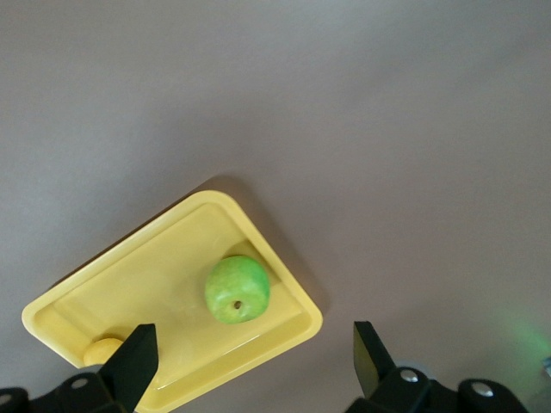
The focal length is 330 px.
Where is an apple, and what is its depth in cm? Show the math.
Position in the image: (238, 288)
Endpoints: (230, 256), (243, 322)
Size in pixels = √((243 - 230)² + (322 - 256)²) = 67 px
True size ≈ 8.2 cm
Distance = focal length · true size / size in pixels = 330 · 8.2 / 67 = 40.4 cm
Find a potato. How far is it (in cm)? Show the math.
Position in the image: (104, 350)
Endpoints: (85, 365), (112, 338)
Size in pixels = √((112 - 85)² + (365 - 338)²) = 38 px
True size ≈ 5.1 cm
Distance = focal length · true size / size in pixels = 330 · 5.1 / 38 = 44.3 cm
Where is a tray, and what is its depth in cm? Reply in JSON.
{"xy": [288, 283], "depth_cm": 43.5}
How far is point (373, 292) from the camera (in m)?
0.487
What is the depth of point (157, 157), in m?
0.384
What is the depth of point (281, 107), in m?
0.370
